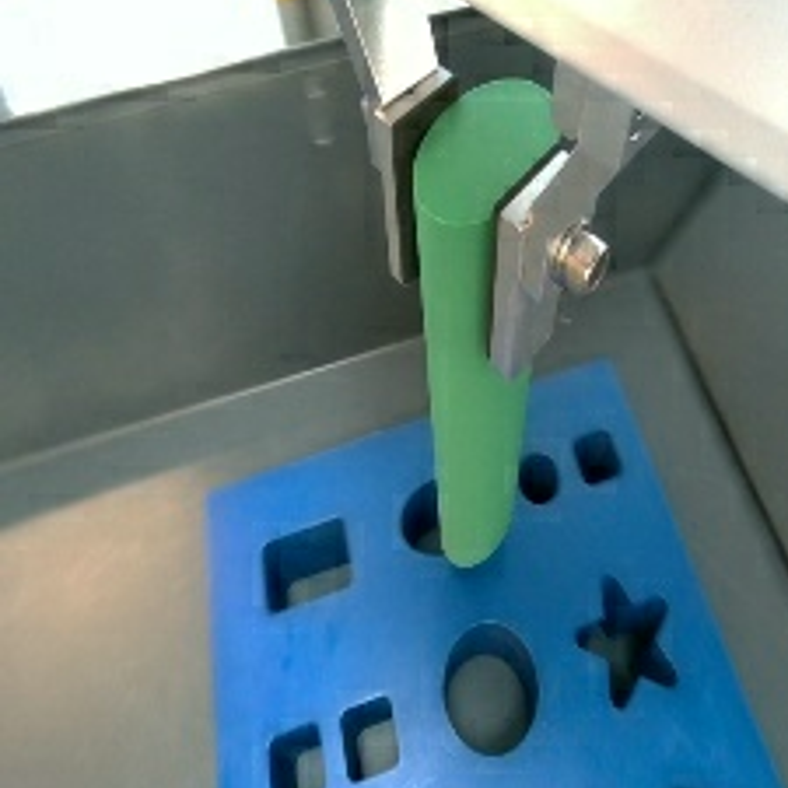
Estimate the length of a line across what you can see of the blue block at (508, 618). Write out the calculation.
True span: about 23.5 cm
Opposite edges: (216, 630), (709, 610)
Apparent span = sqrt((709 - 216)^2 + (630 - 610)^2) = 493 px
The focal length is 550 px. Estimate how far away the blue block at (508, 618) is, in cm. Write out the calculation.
Distance from the camera = focal length * true span / apparent span = 550 * 23.5 / 493 = 26.2 cm
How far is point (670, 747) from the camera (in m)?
0.235
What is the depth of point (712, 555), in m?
0.320
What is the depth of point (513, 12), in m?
0.083
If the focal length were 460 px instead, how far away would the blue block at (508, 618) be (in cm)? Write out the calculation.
Distance from the camera = focal length * true span / apparent span = 460 * 23.5 / 493 = 21.9 cm
